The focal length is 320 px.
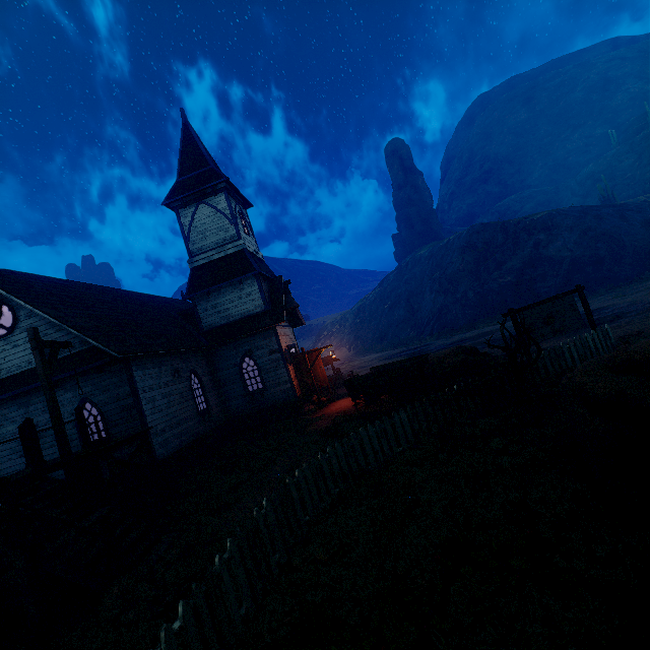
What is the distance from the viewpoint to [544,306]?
1093cm

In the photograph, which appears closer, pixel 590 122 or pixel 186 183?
pixel 186 183

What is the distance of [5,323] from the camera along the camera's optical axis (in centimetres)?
1463

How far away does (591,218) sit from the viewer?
3447cm

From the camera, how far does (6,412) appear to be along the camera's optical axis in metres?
12.4

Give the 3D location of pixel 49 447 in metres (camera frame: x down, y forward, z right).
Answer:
(4.55, 12.09, -10.26)

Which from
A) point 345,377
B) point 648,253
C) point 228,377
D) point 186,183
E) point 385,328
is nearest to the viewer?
point 228,377

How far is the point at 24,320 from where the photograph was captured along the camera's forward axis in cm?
1236

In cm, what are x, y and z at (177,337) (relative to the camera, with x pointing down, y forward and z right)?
(61, 1574, -716)

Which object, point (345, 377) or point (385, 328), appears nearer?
point (345, 377)

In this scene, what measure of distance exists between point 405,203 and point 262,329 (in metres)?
66.4

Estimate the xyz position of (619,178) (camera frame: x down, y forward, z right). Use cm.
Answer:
(-2434, 5391, 4877)

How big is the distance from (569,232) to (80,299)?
41.8 m

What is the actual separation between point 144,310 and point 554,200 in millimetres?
81280

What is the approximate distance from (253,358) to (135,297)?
29.3 ft

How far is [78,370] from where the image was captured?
1148 cm

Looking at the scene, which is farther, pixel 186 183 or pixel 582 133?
pixel 582 133

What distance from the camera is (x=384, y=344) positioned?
4981cm

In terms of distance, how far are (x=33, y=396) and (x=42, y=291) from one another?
4.14 metres

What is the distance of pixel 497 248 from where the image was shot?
132ft

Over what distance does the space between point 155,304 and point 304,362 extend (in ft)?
34.2

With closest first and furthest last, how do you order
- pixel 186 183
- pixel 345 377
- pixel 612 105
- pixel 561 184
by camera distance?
pixel 186 183
pixel 345 377
pixel 561 184
pixel 612 105

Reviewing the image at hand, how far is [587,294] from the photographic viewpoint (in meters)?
28.6
